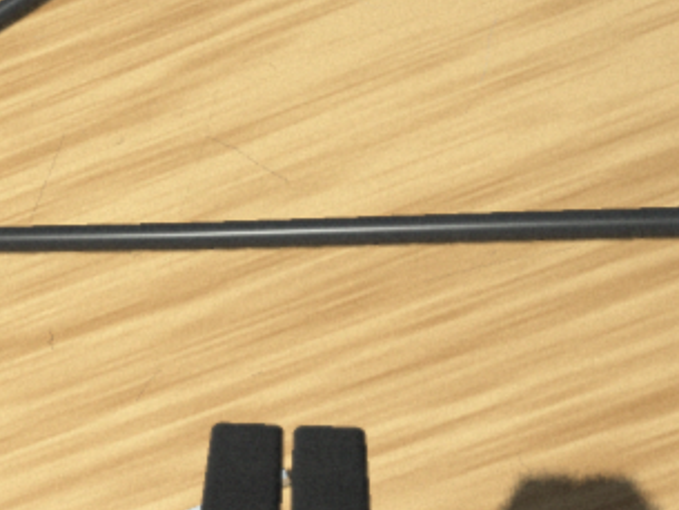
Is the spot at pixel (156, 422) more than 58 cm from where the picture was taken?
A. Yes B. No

B

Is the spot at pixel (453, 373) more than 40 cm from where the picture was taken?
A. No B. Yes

A

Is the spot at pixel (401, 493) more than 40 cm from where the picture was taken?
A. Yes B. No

B

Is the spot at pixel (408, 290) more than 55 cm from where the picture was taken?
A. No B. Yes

A

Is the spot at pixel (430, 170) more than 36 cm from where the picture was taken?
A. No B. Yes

A

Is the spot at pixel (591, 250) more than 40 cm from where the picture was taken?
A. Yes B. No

B

